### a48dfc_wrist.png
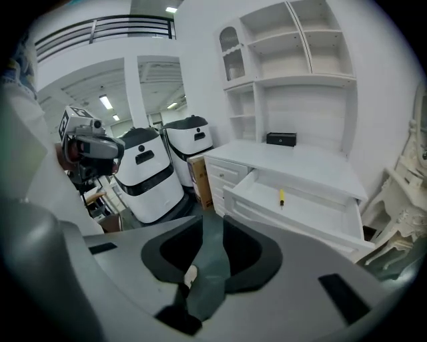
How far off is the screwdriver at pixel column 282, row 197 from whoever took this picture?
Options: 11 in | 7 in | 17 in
17 in
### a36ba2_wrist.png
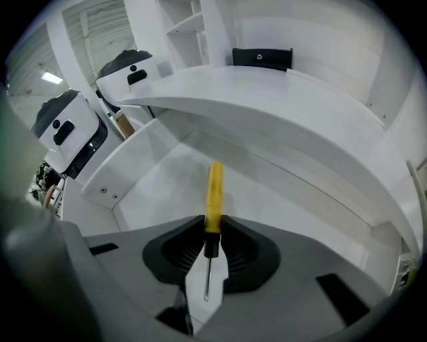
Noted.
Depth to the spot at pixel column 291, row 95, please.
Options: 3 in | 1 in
3 in
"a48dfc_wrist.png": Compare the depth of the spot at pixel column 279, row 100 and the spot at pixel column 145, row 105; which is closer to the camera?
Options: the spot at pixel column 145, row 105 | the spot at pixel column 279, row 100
the spot at pixel column 279, row 100
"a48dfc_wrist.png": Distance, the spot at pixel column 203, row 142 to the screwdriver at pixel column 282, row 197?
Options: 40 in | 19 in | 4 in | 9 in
40 in
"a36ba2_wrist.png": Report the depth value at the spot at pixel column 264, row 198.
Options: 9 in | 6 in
6 in
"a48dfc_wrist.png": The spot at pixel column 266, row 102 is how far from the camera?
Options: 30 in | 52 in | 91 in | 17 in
30 in
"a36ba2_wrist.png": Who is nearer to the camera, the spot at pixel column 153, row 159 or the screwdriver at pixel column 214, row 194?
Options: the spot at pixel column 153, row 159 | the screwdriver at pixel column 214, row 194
the screwdriver at pixel column 214, row 194
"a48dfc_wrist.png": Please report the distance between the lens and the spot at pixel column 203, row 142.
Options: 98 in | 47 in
47 in
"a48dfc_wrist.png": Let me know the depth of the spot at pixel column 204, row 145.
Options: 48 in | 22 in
48 in
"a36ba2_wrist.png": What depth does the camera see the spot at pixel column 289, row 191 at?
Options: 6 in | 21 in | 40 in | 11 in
6 in
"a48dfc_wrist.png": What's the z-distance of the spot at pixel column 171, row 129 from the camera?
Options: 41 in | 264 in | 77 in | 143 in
41 in
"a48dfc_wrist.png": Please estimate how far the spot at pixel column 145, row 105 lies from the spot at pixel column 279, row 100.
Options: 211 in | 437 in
211 in
